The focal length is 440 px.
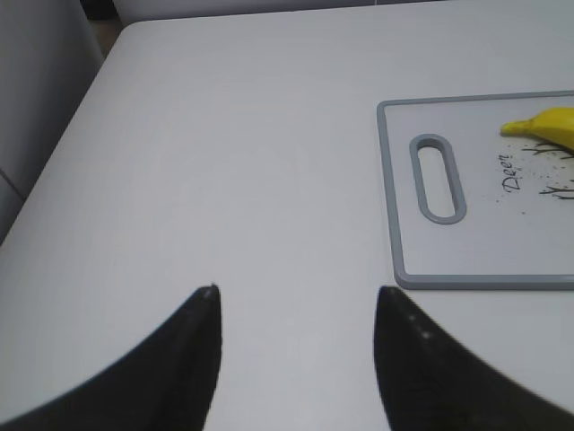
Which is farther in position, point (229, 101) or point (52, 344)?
point (229, 101)

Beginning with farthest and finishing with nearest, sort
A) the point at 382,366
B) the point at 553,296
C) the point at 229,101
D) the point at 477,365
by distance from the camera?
the point at 229,101, the point at 553,296, the point at 382,366, the point at 477,365

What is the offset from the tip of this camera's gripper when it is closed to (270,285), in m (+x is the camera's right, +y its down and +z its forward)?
(-0.018, 0.037, 0.253)

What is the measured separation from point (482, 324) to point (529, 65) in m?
0.339

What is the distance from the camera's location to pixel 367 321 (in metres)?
0.344

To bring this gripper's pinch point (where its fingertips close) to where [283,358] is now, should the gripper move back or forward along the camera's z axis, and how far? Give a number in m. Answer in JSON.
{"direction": "forward", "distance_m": 0.213}

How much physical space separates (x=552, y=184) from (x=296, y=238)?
23.7 cm

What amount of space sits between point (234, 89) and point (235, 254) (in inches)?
9.62

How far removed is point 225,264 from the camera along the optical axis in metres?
0.390

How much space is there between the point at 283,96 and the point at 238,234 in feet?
0.668

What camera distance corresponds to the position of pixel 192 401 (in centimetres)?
9.2

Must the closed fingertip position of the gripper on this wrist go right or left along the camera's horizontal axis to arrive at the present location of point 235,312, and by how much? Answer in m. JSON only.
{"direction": "left", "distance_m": 0.046}

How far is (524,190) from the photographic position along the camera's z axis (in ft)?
1.315

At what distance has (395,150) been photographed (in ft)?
1.476

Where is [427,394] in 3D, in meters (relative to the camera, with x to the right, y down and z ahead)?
(0.025, 0.034, 0.079)

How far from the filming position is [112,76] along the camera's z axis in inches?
23.47

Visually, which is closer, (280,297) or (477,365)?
(477,365)

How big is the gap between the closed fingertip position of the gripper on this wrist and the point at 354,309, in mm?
242

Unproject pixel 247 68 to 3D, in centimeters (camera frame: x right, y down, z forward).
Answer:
(-5.5, -17.5, 57.6)

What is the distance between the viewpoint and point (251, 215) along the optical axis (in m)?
0.421

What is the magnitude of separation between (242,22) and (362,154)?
1.060ft

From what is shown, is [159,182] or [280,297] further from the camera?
[159,182]

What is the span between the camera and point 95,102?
563mm

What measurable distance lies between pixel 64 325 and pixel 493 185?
0.396 meters

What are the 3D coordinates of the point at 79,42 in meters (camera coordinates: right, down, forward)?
(-0.297, -0.226, 0.628)

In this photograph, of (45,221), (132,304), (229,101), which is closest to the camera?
(132,304)

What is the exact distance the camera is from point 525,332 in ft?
1.071
